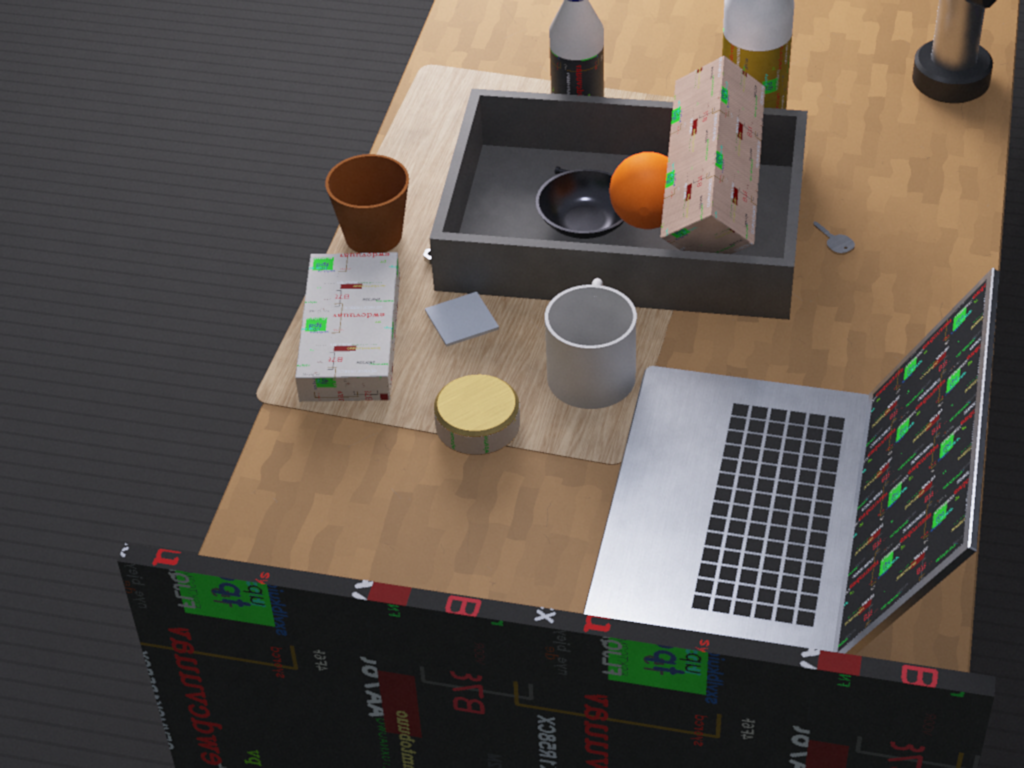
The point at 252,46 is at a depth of 3.48 m.
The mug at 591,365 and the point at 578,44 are 0.43 m apart.
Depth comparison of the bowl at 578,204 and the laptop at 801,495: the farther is the bowl.
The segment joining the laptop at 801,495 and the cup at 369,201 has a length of 0.62 m.
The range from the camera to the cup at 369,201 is 2.20 m.
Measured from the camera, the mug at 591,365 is 1.96 m away.
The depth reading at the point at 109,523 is 2.71 m.
